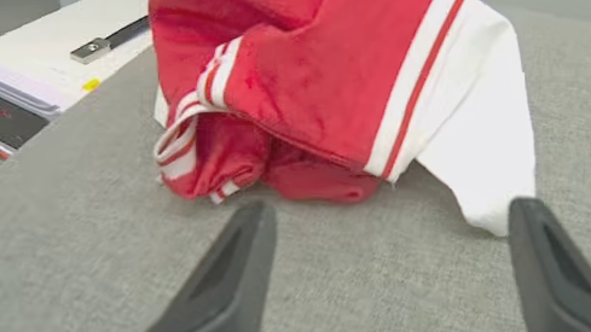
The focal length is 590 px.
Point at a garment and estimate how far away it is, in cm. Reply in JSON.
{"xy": [340, 60], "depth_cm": 22.0}
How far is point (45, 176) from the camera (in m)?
0.278
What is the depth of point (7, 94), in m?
0.662
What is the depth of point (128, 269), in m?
0.231
